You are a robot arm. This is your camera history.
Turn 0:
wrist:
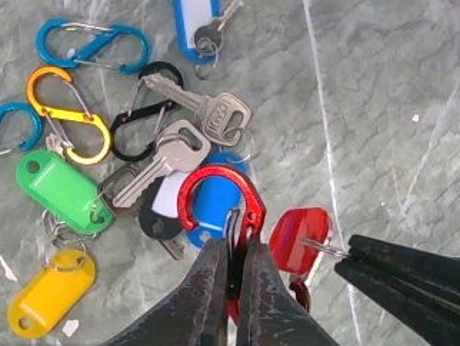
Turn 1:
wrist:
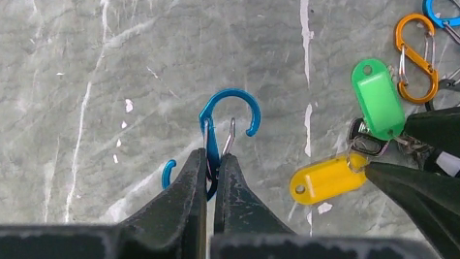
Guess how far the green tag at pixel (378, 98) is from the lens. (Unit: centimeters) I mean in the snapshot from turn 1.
21.6
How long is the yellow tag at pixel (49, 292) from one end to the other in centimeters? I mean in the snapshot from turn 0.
5.1
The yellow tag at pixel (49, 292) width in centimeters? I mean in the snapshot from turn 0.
2.3
